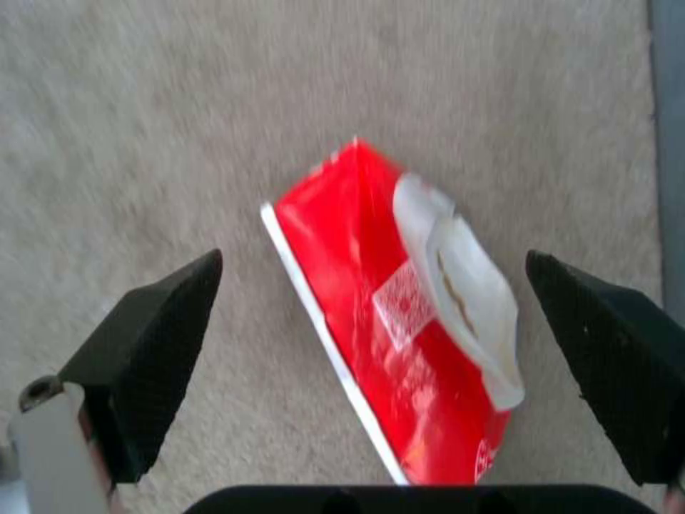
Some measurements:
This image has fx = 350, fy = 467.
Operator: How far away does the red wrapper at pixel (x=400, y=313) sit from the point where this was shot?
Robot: 7.7 in
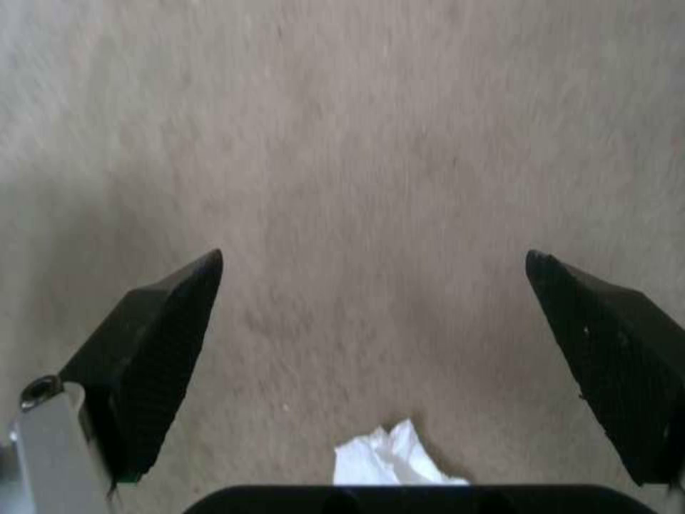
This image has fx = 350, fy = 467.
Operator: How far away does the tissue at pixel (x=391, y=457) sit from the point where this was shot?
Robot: 9.6 in
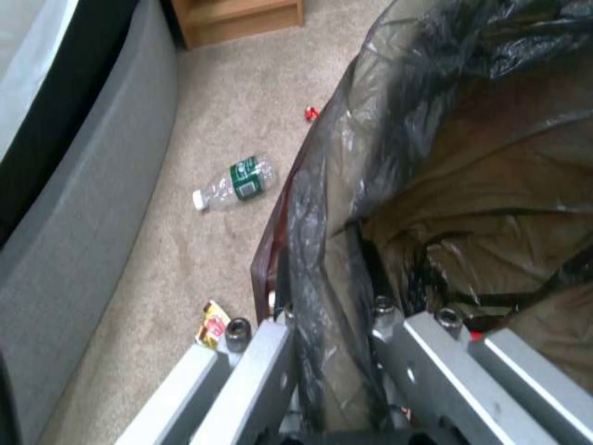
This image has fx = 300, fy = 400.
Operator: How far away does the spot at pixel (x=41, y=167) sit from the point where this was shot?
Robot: 19.2 in
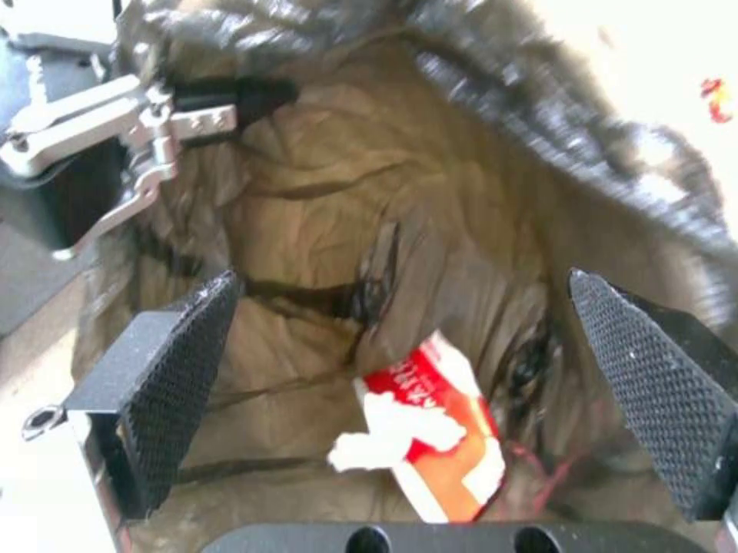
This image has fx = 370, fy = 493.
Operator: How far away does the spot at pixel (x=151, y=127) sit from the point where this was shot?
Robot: 7.2 in
